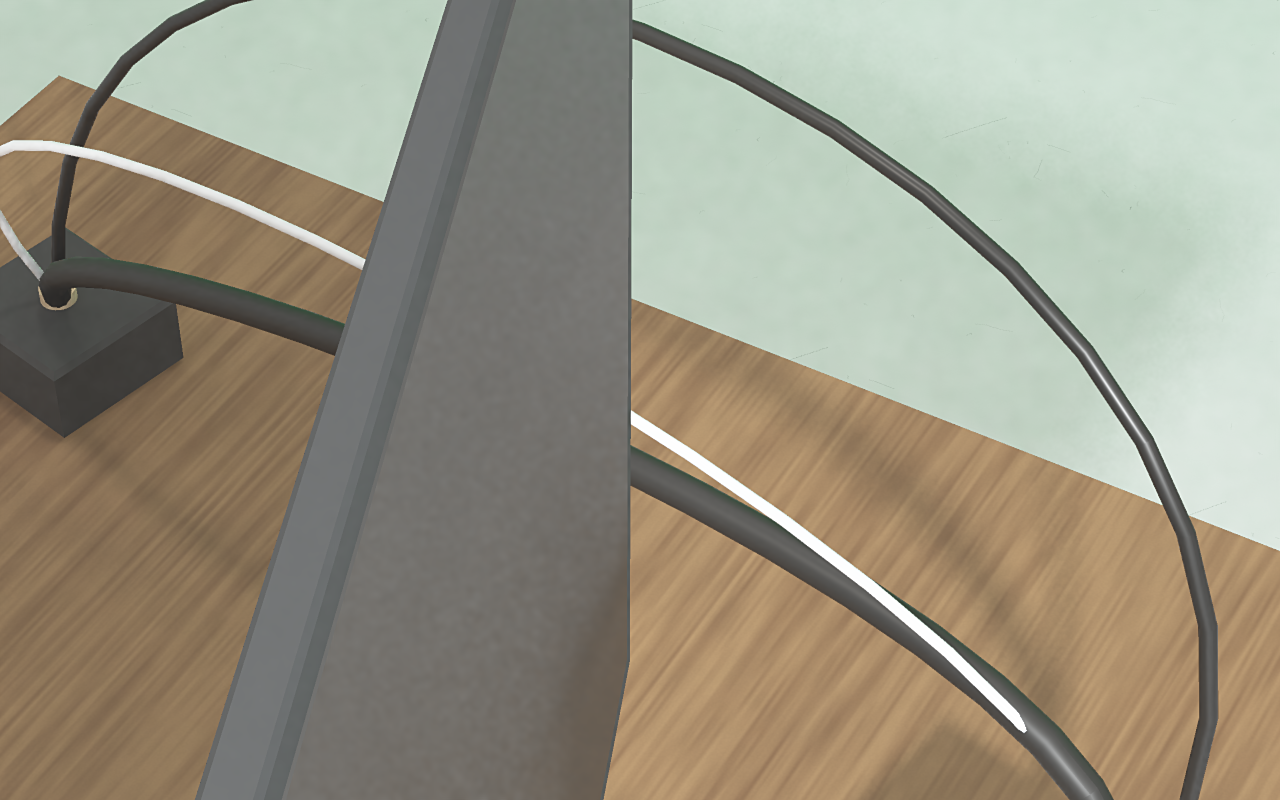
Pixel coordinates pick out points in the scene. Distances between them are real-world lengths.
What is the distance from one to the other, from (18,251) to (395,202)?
62.0 centimetres

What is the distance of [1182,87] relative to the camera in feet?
7.826

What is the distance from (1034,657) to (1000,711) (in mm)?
181

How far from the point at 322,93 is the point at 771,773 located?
59.80 inches

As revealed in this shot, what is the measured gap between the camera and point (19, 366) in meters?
1.026

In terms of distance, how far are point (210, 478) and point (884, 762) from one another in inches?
10.12

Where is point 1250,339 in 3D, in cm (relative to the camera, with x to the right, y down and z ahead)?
(44.7, -4.4, 217.0)

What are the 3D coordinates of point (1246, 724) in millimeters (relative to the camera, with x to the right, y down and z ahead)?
(193, 103, 944)

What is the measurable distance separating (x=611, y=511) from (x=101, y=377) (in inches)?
14.97

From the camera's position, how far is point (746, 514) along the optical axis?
2.675ft

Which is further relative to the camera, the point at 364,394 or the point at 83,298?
the point at 83,298

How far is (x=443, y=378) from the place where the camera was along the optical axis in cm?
44.0

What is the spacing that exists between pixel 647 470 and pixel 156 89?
1618 millimetres

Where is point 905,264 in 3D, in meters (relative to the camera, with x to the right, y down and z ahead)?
(0.200, -0.102, 2.228)

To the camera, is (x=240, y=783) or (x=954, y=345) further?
(x=954, y=345)

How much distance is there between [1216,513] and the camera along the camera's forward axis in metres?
2.043

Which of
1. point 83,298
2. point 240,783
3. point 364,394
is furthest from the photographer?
point 83,298

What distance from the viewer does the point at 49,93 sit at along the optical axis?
1.175 m

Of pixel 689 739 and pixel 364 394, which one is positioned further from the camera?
pixel 689 739

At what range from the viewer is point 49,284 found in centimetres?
100.8

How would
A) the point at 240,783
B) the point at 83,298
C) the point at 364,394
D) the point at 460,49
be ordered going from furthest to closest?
the point at 83,298 → the point at 460,49 → the point at 364,394 → the point at 240,783

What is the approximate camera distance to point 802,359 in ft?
7.062

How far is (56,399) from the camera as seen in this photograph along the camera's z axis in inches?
40.14
